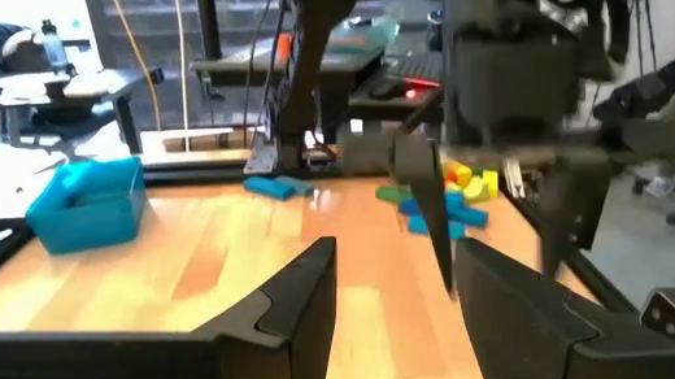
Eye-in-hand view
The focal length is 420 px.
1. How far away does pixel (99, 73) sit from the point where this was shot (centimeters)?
211.2
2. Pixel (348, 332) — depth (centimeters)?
41.8
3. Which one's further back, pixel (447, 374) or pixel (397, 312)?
pixel (397, 312)
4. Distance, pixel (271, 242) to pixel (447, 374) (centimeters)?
29.4
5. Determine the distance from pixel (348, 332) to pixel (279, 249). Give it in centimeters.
17.5
